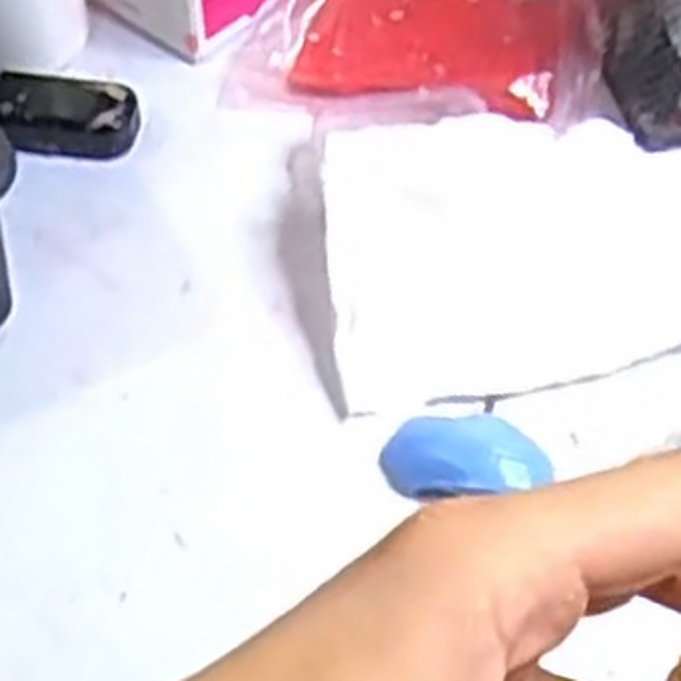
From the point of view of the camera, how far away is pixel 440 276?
1.235 ft

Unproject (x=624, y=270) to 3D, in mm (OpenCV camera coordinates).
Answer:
(83, -20, 389)

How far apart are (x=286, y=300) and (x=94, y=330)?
5.7cm

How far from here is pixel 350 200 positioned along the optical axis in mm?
377

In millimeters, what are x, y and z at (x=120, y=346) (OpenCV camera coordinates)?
(-64, 2, 385)

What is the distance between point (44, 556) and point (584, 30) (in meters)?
0.24

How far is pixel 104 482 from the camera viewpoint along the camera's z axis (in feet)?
1.18

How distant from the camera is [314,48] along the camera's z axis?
456 mm

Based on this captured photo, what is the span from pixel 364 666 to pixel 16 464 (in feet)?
0.67

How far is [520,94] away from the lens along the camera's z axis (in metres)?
0.43

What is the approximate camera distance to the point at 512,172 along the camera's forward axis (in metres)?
0.40

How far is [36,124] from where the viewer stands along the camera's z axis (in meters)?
0.43

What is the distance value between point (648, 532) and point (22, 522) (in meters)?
0.20

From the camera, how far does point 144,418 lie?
1.218 ft

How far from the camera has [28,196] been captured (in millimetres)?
420

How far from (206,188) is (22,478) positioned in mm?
116

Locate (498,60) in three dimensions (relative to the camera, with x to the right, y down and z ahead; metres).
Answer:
(0.052, -0.092, 0.442)
